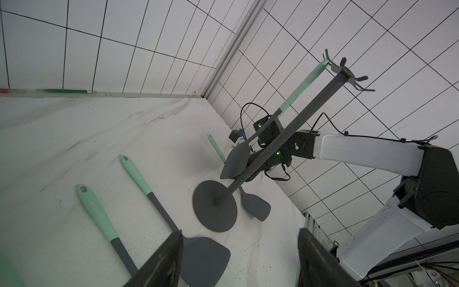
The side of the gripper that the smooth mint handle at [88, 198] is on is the left.
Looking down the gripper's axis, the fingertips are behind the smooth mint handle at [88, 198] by 6in.
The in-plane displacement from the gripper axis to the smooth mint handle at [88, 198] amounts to 10in to the left and 5in down.
